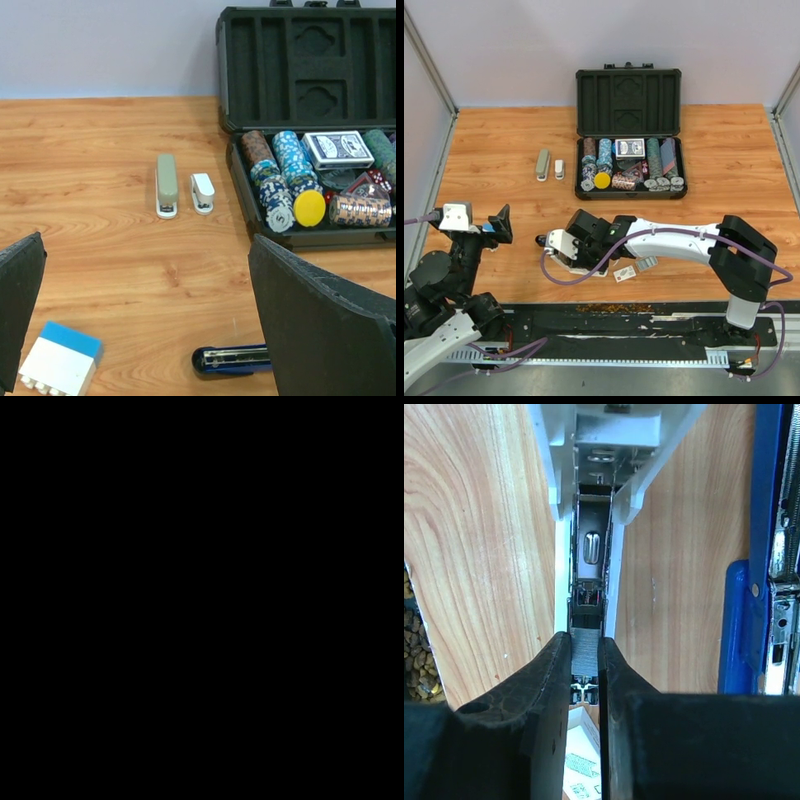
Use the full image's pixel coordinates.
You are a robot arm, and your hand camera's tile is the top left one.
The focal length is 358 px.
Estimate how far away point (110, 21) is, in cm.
63.1
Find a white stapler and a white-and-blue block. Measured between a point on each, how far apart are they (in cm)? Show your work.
White stapler: pixel (201, 192), depth: about 50.1 cm
White-and-blue block: pixel (63, 363), depth: about 35.0 cm
Offset across the image: about 23.4 cm
Depth offset = 50.1 - 35.0 = 15.1 cm
Distance = sqrt(offset across the image^2 + depth offset^2) = sqrt(23.4^2 + 15.1^2) = 27.8 cm
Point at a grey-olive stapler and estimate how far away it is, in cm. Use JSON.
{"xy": [167, 184], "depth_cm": 50.0}
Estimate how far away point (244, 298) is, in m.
0.44
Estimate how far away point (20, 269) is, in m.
0.12
